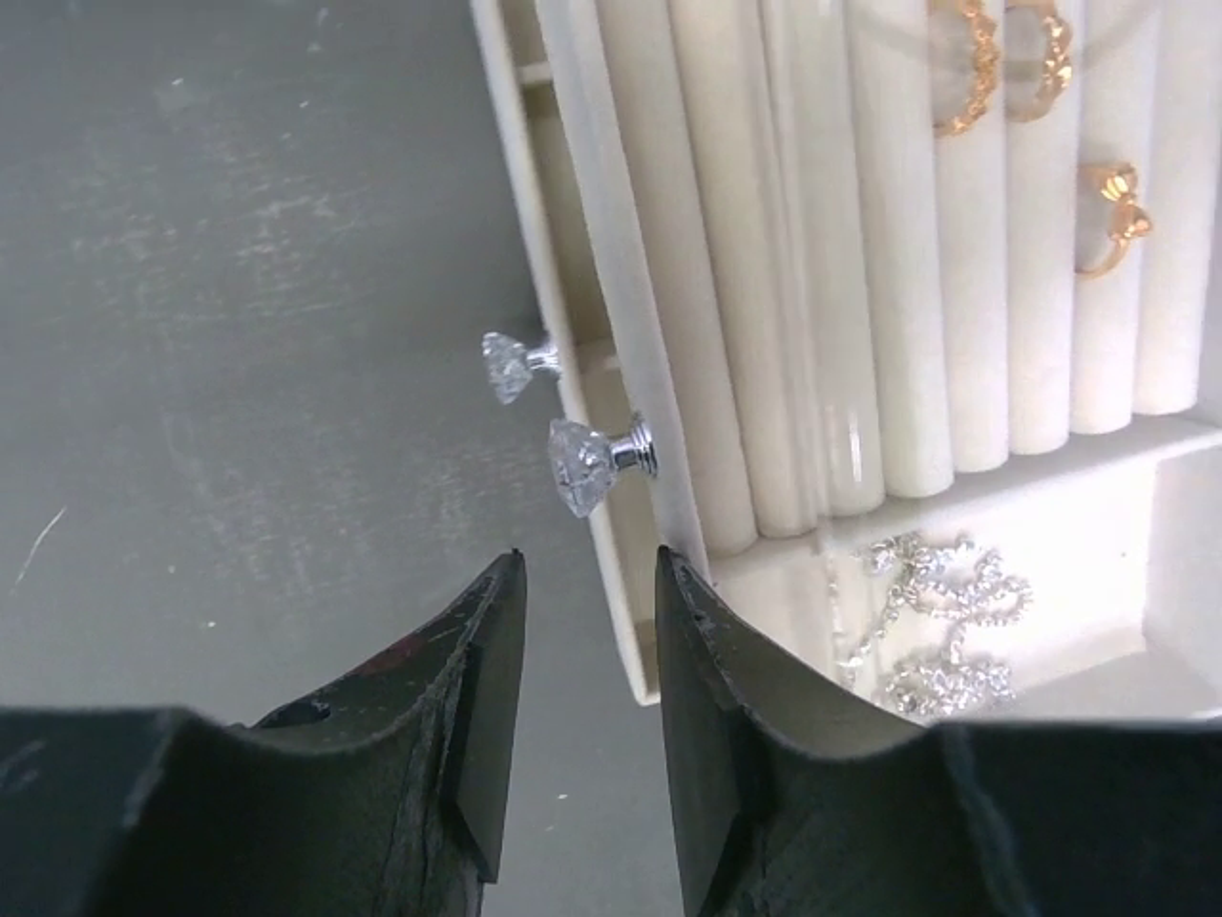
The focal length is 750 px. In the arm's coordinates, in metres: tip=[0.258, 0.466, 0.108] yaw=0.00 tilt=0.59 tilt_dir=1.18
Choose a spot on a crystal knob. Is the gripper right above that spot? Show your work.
Crystal knob: pixel (510, 362)
Going straight down, the gripper lands at: (524, 437)
Gap right in the picture: about -0.004 m
Gap up in the picture: about 0.025 m
Picture right, in the arm's axes = (cos(yaw), sin(yaw)) = (cos(0.00), sin(0.00)) = (1.000, 0.000)
Picture up, in the arm's axes = (-sin(yaw), cos(yaw)) = (0.000, 1.000)
Move = gap right * picture right + gap up * picture up = -0.004 * (1.000, 0.000) + 0.025 * (0.000, 1.000) = (-0.004, 0.025) m
New position = tip + move = (0.258, 0.466) + (-0.004, 0.025) = (0.254, 0.491) m
Distance to move = sqrt((-0.004)^2 + 0.025^2) = 0.025 m
Lined up (within 0.02 m)? 0.025 >= 0.02, so no
